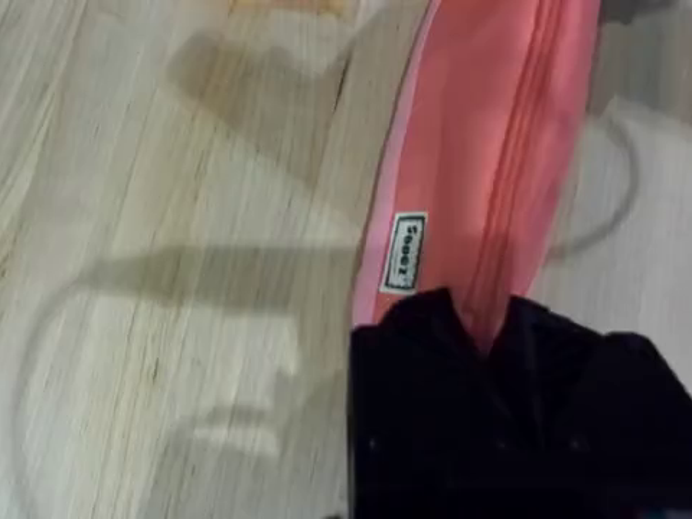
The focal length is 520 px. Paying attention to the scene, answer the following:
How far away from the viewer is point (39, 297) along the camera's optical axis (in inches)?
9.89

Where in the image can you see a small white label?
(408,251)

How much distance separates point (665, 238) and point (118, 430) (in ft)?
0.982

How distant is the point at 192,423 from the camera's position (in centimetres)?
25.2

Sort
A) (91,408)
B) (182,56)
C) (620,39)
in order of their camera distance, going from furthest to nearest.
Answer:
(620,39), (182,56), (91,408)

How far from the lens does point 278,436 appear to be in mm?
255

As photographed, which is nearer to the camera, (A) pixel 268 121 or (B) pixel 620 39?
(A) pixel 268 121

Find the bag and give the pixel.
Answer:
(488, 144)

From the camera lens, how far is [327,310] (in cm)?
26.5

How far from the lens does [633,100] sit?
295mm

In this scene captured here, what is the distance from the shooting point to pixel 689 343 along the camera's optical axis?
0.282 metres

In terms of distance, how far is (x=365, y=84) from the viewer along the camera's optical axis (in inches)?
11.02

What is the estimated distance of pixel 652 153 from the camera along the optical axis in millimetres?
293

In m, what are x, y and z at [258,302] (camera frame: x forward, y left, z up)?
(0.261, 0.044, -0.021)

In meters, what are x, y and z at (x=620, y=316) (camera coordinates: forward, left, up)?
(0.280, -0.146, -0.030)

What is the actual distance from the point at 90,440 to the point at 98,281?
75 millimetres

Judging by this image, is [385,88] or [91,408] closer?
[91,408]

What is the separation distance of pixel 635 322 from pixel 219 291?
0.715 feet

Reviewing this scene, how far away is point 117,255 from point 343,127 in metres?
0.132
